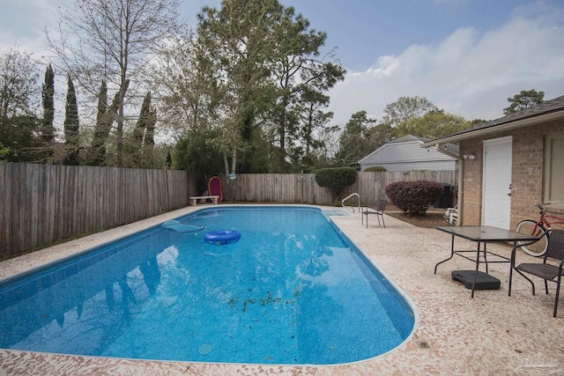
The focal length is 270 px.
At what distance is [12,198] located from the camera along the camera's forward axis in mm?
4613

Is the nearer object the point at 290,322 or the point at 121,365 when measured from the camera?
the point at 121,365

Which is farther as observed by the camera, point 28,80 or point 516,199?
point 28,80

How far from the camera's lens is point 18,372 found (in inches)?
73.2

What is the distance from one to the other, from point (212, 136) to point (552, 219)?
40.5 feet

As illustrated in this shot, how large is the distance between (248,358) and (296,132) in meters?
17.5

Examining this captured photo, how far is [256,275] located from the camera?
4289 millimetres

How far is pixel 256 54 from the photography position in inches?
498

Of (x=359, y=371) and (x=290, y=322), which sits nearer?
(x=359, y=371)

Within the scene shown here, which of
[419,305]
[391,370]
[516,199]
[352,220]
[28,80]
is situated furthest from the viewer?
[28,80]

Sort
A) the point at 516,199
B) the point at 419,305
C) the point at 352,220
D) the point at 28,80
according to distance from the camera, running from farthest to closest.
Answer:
the point at 28,80 → the point at 352,220 → the point at 516,199 → the point at 419,305

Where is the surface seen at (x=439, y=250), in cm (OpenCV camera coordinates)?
(281, 112, 491)

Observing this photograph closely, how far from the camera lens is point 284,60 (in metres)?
16.5

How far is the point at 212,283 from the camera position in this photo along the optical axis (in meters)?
3.96

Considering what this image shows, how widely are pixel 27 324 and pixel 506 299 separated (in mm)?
4941

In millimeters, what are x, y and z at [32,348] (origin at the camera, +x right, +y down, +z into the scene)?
(-2151, 1381, 2361)

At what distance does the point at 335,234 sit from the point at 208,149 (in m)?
8.80

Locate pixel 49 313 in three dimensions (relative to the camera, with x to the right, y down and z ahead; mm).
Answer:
(-2596, 1399, 3066)

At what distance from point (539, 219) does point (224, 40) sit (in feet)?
42.5

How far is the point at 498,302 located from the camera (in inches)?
111

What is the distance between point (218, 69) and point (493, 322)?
13.8 metres

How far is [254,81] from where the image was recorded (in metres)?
13.1

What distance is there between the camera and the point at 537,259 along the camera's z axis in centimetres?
435
